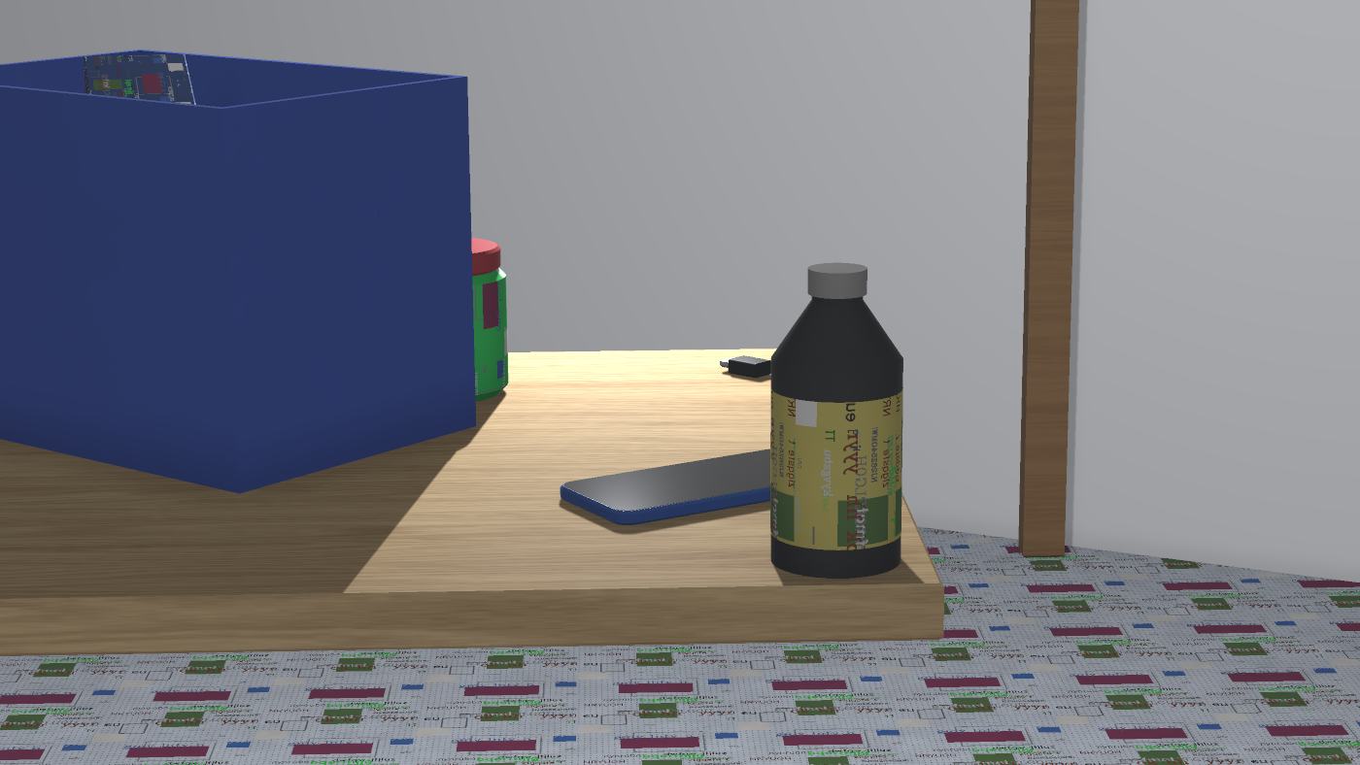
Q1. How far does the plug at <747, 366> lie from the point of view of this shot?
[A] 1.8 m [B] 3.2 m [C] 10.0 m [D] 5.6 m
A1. A

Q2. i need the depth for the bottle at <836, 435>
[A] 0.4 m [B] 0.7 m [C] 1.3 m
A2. C

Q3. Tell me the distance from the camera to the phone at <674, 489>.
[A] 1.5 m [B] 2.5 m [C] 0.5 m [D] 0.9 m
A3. A

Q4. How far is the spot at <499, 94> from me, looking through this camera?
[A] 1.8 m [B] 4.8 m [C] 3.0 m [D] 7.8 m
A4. B

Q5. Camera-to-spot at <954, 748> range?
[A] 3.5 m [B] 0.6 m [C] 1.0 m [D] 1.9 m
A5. A

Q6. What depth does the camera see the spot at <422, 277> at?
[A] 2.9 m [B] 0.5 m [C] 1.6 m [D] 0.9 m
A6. C

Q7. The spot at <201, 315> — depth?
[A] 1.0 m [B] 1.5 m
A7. B

